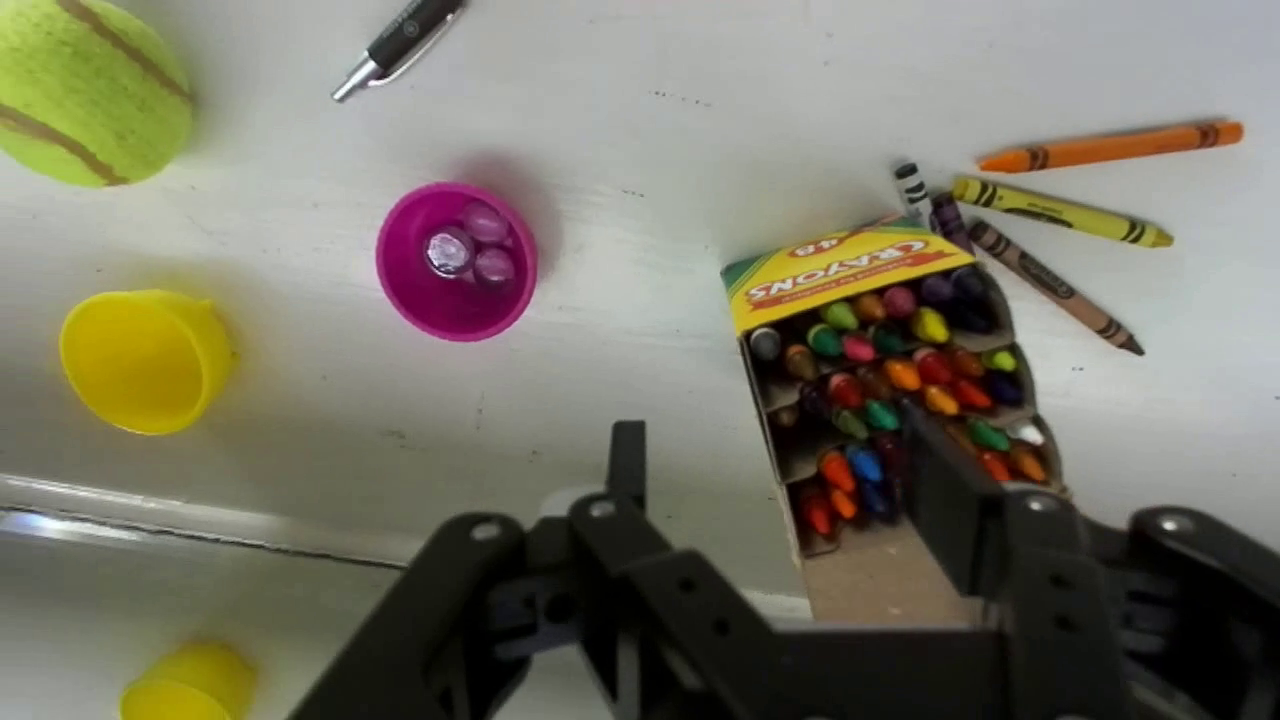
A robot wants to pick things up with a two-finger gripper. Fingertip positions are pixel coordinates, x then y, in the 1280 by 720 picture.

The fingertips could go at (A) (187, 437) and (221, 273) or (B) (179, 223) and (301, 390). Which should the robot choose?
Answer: A

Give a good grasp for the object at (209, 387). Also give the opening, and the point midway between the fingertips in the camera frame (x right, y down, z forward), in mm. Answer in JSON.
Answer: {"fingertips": [[111, 263], [233, 424]], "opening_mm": 82, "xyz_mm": [-202, -8, 316]}

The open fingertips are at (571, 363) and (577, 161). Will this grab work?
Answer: No

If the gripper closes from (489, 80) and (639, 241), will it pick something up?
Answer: No

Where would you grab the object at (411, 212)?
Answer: [[403, 165], [541, 326]]

